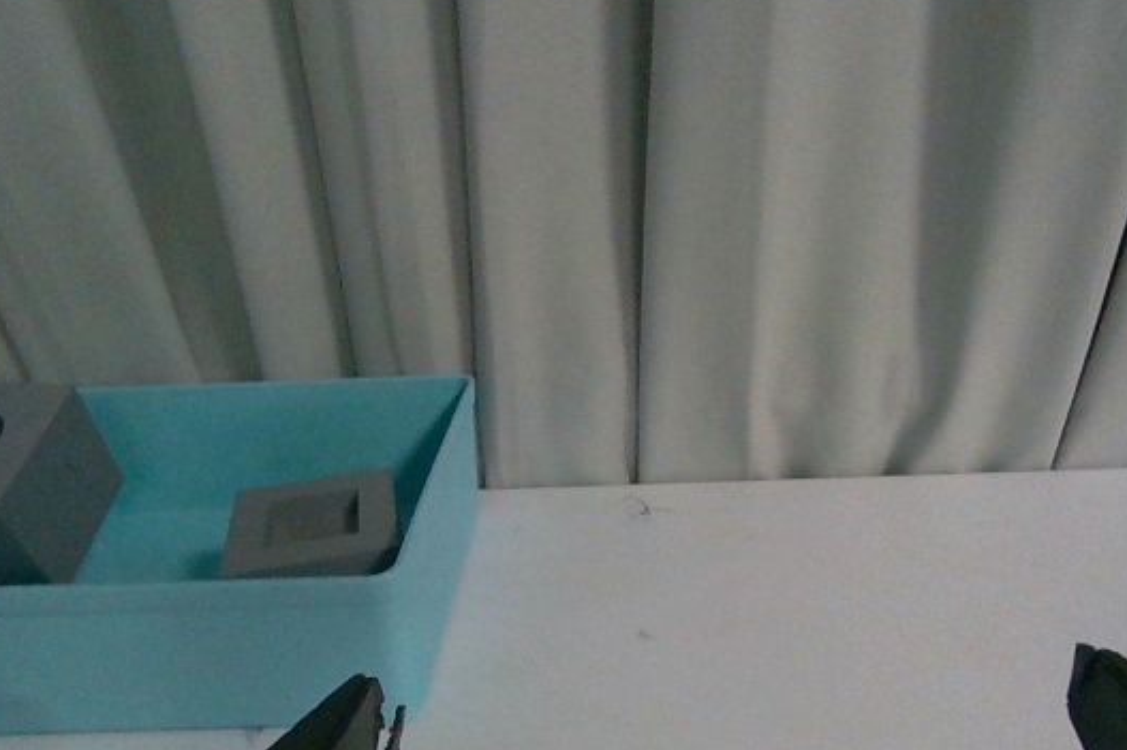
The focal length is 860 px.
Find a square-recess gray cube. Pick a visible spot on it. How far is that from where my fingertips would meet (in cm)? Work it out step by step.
Where the fingertips would meet: at (689, 682), depth ≈ 10.0 cm
Square-recess gray cube: at (334, 524), depth ≈ 48.0 cm
Forward = object depth - fingertip depth = 48.0 - 10.0 = 38.0 cm
Right of the fingertips ≈ -17.0 cm
Down from the fingertips ≈ -0.4 cm
Distance = √(forward² + right² + down²) = √(38.0² + (-17.0)² + (-0.4)²) = 41.6 cm
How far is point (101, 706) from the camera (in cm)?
43.6
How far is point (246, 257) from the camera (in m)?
0.540
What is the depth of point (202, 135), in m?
0.517
